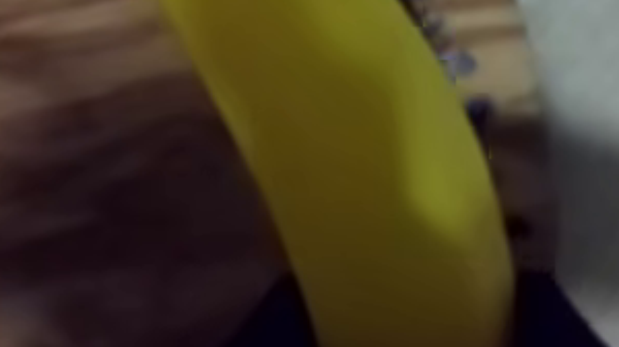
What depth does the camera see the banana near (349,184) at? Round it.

Roughly 11 cm

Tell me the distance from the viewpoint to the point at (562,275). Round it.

Roughly 16 cm

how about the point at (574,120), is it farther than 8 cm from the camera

Yes

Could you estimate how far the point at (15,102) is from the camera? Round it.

Roughly 14 cm

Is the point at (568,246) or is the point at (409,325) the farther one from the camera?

The point at (568,246)

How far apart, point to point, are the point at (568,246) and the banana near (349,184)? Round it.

Roughly 7 cm

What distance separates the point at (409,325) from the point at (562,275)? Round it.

Roughly 6 cm

